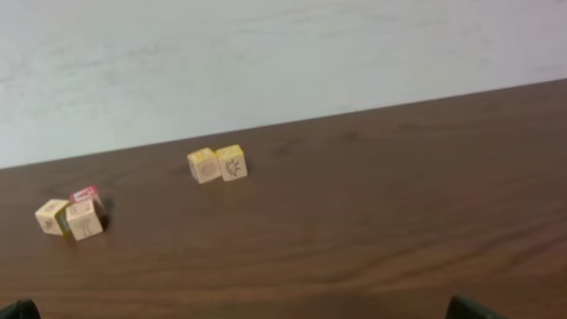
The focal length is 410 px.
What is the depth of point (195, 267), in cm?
37.2
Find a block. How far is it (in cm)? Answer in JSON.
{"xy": [230, 154], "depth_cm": 48.9}
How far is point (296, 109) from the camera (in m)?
0.593
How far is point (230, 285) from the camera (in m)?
0.343
